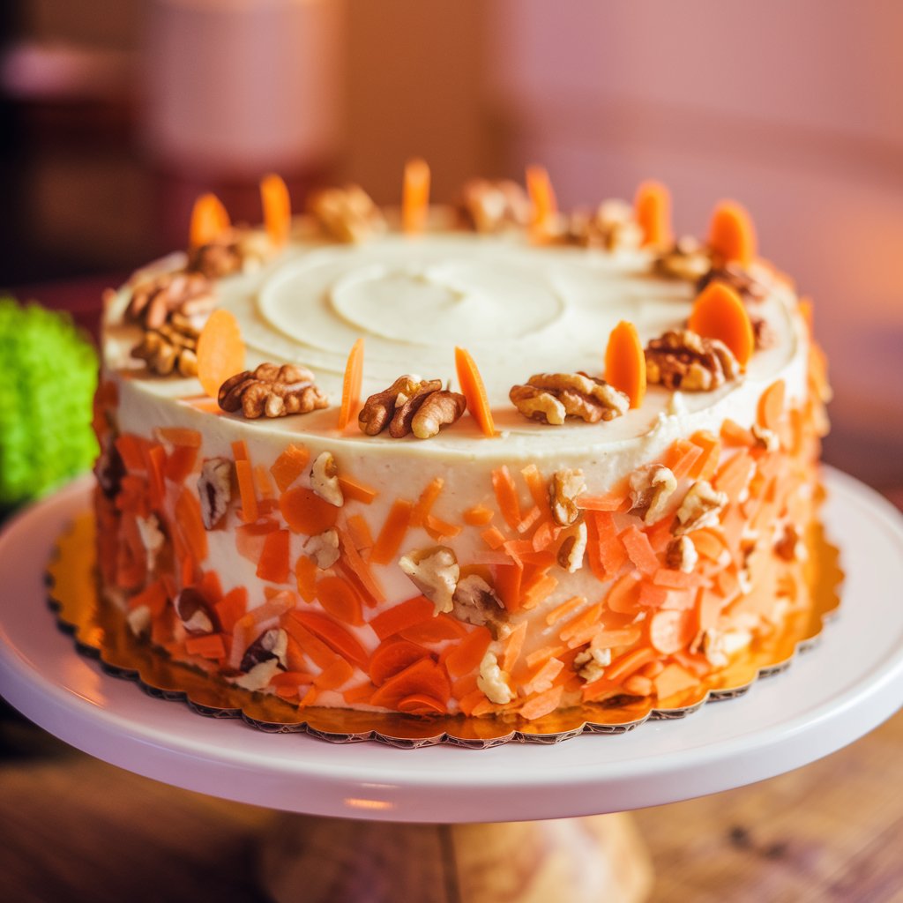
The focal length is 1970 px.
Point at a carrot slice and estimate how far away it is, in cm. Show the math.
Pixel: (474, 390)
Endpoints: (457, 347), (489, 436)
Apparent size = √((489 − 457)² + (436 − 347)²) = 95 px
True size ≈ 2.7 cm
Depth = focal length × true size ÷ apparent size = 1970 × 2.7 ÷ 95 = 56.0 cm
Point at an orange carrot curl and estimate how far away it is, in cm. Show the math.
Pixel: (415, 196)
Endpoints: (413, 234), (418, 157)
Apparent size = √((418 − 413)² + (234 − 157)²) = 77 px
True size ≈ 3.0 cm
Depth = focal length × true size ÷ apparent size = 1970 × 3.0 ÷ 77 = 76.8 cm
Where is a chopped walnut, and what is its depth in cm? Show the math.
Pixel: (568, 399)
Endpoints: (509, 396), (630, 401)
Apparent size = √((630 − 509)² + (401 − 396)²) = 121 px
True size ≈ 3.5 cm
Depth = focal length × true size ÷ apparent size = 1970 × 3.5 ÷ 121 = 57.0 cm
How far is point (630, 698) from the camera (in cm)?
57.6
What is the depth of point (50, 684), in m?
0.573
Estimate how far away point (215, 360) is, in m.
0.586
